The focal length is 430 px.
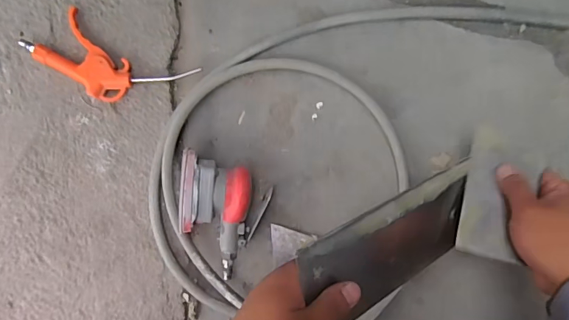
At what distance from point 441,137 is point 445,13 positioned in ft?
0.509

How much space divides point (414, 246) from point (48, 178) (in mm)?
484

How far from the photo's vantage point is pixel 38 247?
57.0 centimetres

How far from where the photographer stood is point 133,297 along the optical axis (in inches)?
22.34

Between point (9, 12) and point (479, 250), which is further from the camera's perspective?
point (9, 12)

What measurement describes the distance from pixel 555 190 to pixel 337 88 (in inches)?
10.36

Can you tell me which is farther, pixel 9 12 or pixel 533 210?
pixel 9 12

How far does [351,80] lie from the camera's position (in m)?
0.567

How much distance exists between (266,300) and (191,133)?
32.1 cm

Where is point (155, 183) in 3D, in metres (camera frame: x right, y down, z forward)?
(-0.174, 0.032, 0.563)

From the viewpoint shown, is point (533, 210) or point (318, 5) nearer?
point (533, 210)

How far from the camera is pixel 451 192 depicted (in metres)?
0.469

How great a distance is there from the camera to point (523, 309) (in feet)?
1.738

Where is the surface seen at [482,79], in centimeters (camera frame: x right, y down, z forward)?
(24.5, -10.0, 55.9)

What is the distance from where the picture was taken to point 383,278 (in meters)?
0.404

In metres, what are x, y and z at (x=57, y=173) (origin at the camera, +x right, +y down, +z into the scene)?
(-0.319, 0.018, 0.575)

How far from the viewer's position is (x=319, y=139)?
0.567 metres

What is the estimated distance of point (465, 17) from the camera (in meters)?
0.560

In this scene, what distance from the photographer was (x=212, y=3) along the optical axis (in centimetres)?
58.8

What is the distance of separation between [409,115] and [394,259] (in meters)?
0.221

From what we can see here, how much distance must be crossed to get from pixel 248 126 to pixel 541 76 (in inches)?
14.39
